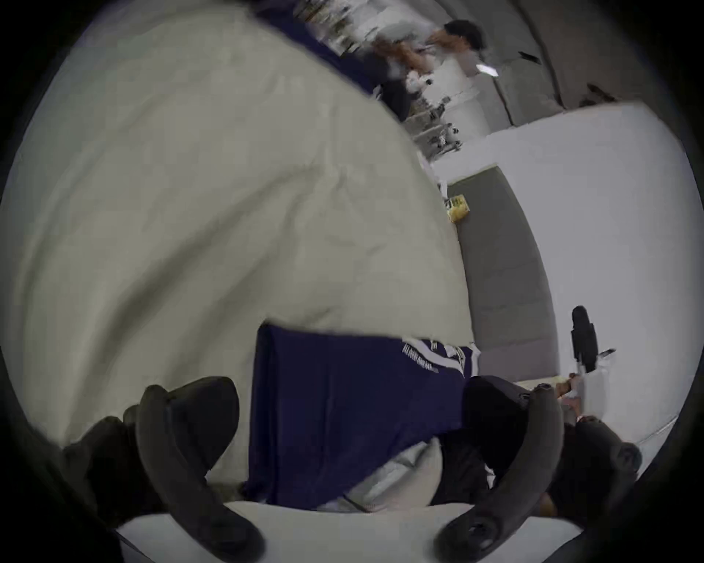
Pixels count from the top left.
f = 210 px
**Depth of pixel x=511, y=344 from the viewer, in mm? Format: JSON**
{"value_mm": 644}

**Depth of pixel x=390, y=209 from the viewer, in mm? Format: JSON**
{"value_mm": 385}

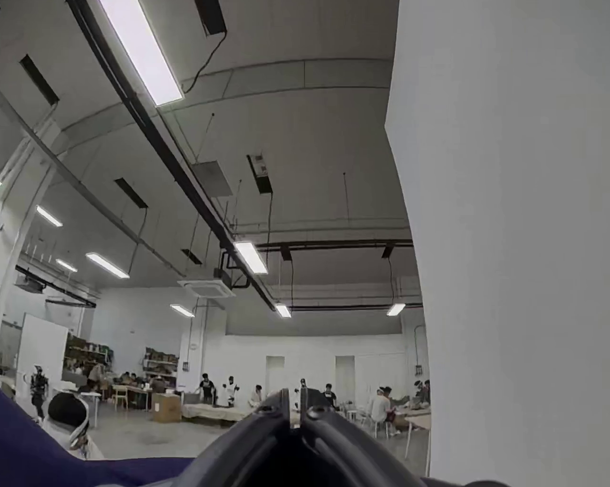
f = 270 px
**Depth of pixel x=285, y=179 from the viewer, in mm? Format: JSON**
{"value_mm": 5533}

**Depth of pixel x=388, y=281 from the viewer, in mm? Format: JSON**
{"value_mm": 9559}

